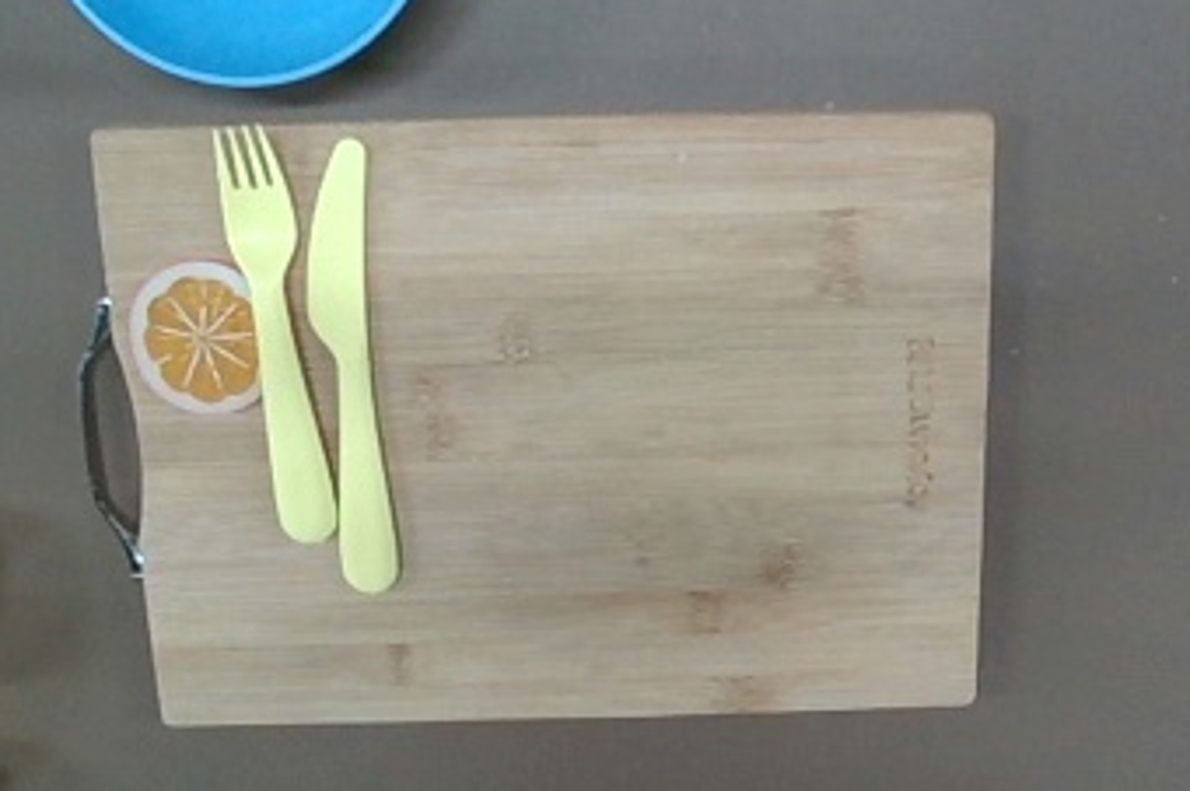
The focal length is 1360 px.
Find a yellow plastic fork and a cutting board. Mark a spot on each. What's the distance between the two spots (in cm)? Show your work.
Yellow plastic fork: pixel (257, 197), depth ≈ 48.7 cm
Cutting board: pixel (677, 344), depth ≈ 51.0 cm
Difference in the image plane ≈ 16.0 cm
Depth difference = 51.0 − 48.7 = 2.3 cm
Total distance = √(difference in the image plane² + depth difference²) = √(16.0² + 2.3²) = 16.2 cm
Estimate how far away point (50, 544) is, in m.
0.533
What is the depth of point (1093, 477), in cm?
54.1
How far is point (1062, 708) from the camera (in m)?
0.563
